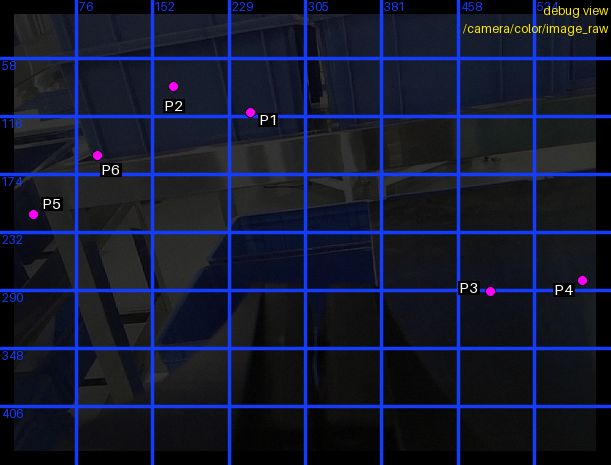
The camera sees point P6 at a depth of 73.0 cm.
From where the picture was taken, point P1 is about 68.6 cm away.
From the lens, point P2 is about 67.8 cm away.
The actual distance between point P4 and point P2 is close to 54.8 cm.
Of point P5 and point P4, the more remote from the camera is point P5.
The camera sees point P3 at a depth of 42.3 cm.
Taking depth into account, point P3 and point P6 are 58.4 cm apart.
